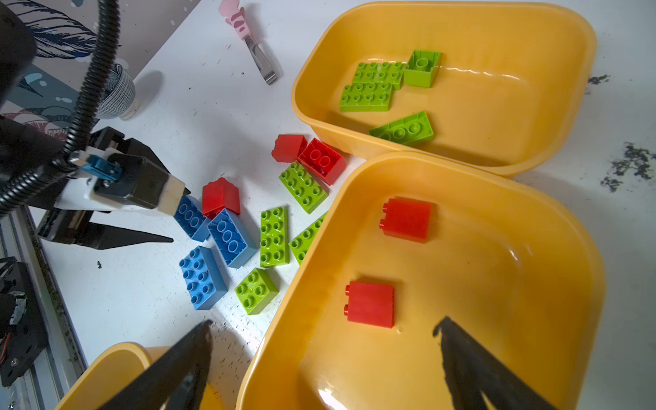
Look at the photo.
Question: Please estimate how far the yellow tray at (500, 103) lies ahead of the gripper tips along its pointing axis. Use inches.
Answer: 7.8

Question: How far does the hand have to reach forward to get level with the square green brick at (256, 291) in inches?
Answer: 4.4

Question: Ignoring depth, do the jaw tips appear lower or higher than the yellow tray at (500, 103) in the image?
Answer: lower

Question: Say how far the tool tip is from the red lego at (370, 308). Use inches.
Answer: 4.6

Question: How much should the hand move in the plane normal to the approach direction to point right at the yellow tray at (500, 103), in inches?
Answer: right by 7.3, up by 2.5

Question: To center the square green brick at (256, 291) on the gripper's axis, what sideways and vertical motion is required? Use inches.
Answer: left by 2.8, down by 3.8

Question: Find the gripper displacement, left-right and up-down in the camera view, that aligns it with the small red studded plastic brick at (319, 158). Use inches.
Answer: left by 0.2, up by 0.3

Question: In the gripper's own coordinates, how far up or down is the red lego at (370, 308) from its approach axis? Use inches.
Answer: down by 3.2

